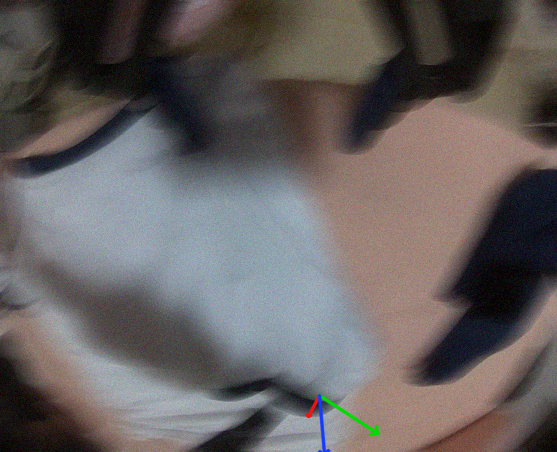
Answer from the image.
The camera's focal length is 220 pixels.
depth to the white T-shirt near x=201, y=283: 109 mm
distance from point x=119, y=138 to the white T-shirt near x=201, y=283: 94 mm
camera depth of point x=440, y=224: 129 mm
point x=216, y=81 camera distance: 92 mm
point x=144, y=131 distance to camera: 99 mm
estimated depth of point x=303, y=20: 487 mm
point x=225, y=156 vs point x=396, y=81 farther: point x=225, y=156
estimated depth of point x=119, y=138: 97 mm
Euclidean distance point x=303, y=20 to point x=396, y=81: 743 mm
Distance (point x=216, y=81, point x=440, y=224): 167 mm
